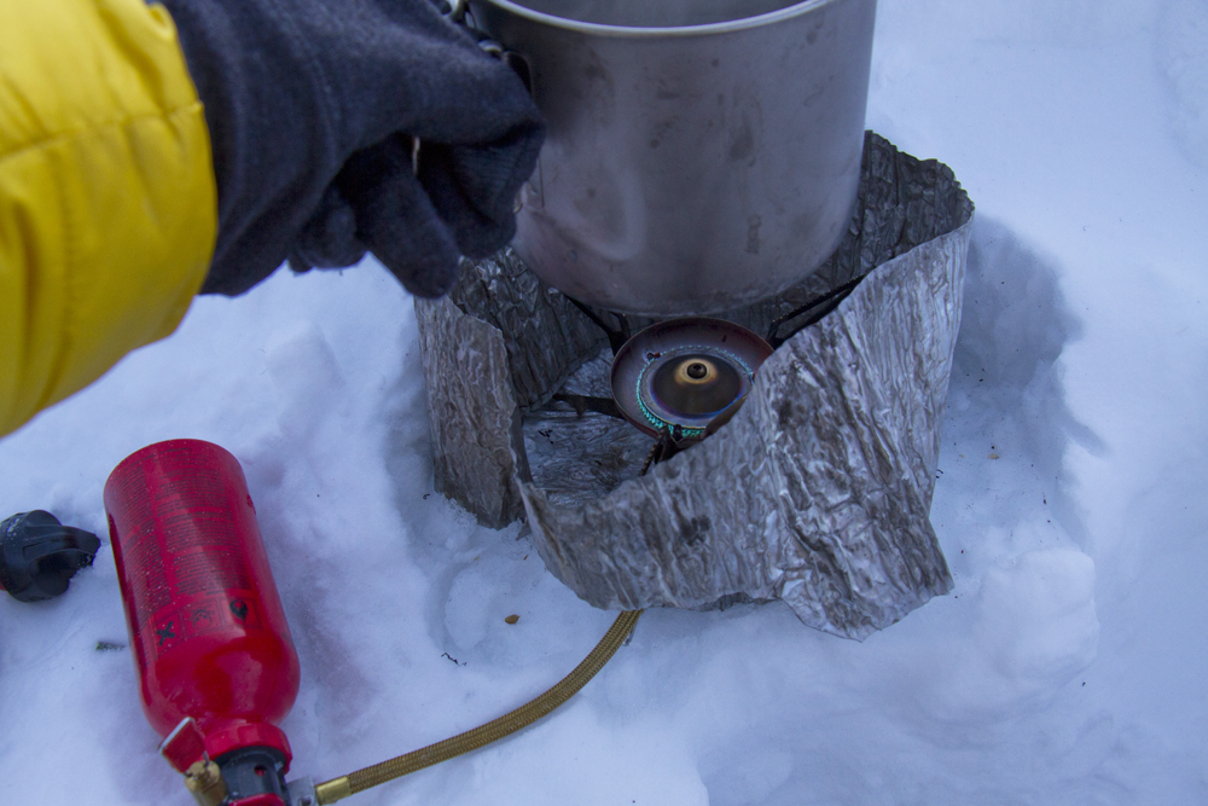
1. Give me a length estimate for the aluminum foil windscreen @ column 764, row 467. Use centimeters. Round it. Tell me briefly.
Approximately 19 cm.
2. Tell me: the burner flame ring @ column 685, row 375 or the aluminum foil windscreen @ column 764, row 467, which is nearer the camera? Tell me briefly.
Closer: the aluminum foil windscreen
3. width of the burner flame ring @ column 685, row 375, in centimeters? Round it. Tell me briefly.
Around 8 cm, I'd say.
